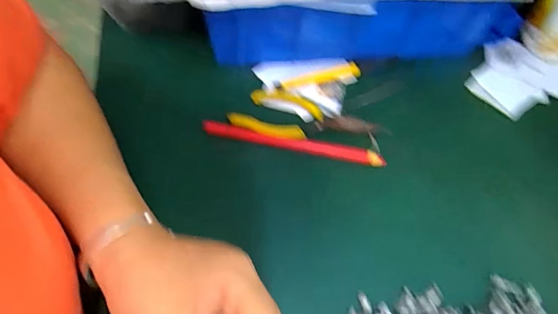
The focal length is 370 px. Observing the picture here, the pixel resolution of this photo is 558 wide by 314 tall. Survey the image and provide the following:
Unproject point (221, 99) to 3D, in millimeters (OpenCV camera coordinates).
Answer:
(-61, -61, 392)

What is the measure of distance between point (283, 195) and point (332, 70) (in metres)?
0.135

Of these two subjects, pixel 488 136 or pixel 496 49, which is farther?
pixel 496 49

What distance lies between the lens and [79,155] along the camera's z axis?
24.5cm

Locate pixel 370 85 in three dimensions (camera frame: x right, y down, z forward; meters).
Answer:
(0.091, -0.071, 0.370)

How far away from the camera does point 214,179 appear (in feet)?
1.134

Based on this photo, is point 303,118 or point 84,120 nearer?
point 84,120

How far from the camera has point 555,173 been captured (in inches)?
13.52

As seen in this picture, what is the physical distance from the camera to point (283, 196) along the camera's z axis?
13.44 inches

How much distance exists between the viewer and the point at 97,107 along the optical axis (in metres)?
0.281

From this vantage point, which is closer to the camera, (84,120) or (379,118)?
(84,120)

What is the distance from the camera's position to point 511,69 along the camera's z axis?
39.1 centimetres

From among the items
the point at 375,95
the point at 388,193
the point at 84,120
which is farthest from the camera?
the point at 375,95

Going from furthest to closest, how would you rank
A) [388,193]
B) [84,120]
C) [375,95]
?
1. [375,95]
2. [388,193]
3. [84,120]

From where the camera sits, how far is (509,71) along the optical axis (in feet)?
1.279

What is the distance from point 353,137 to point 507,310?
0.175m

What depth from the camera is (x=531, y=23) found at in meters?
0.384

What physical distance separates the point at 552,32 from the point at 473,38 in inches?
2.83

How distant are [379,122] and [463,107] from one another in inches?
3.65

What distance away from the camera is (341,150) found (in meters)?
0.333

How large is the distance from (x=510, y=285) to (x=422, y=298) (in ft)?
0.230

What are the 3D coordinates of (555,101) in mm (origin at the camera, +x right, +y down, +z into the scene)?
(277, -55, 372)

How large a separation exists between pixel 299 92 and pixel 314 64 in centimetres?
3.7
